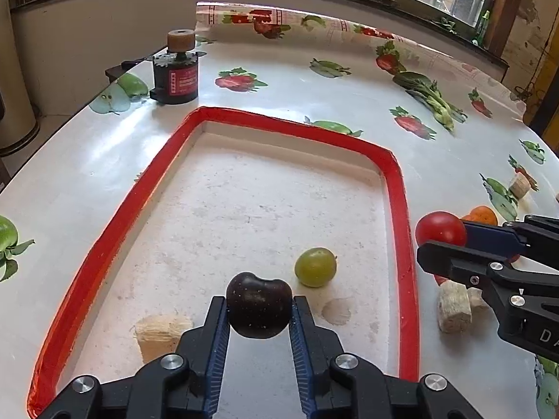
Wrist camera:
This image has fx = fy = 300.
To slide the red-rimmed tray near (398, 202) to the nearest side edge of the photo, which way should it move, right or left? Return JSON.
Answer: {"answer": "right"}
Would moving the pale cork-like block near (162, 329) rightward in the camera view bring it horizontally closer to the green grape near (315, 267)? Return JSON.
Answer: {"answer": "yes"}
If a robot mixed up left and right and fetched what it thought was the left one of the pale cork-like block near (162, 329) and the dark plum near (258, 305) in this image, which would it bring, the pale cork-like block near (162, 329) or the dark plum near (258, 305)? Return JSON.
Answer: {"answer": "the dark plum"}
